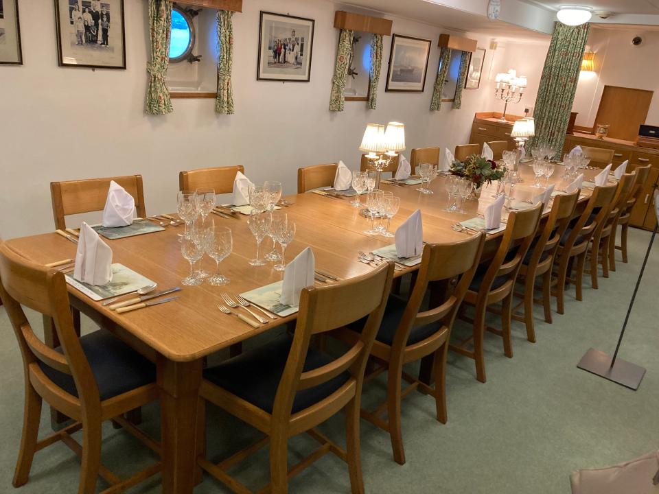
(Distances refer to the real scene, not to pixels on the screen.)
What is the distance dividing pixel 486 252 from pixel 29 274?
2.16 metres

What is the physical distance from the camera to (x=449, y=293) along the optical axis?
2652 millimetres

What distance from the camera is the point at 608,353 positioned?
330 cm

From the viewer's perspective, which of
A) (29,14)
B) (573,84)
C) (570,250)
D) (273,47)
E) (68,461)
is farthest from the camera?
(573,84)

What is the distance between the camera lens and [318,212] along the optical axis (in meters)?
2.88

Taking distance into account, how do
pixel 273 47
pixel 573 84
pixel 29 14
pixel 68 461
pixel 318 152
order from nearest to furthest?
1. pixel 68 461
2. pixel 29 14
3. pixel 273 47
4. pixel 318 152
5. pixel 573 84

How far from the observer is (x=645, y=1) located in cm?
503

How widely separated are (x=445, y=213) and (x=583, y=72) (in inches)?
213

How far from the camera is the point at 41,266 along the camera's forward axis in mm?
1420

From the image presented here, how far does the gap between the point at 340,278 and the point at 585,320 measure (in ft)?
8.27

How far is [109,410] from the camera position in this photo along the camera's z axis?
1621 millimetres

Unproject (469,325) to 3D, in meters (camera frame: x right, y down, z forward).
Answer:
(0.91, 0.51, 3.46)

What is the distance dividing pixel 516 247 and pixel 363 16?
2839mm

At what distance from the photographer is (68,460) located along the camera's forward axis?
2021mm

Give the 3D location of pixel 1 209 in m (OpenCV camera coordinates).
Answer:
(-2.03, -0.23, 3.28)

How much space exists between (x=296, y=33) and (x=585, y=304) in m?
3.34

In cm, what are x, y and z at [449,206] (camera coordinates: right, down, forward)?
(74, -25, 324)

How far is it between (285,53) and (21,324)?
3707mm

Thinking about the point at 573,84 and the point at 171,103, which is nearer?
the point at 171,103

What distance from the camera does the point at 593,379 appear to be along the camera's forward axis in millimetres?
2992

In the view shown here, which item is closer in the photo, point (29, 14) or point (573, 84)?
point (29, 14)

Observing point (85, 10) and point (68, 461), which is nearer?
point (68, 461)

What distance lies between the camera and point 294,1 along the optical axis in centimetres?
464
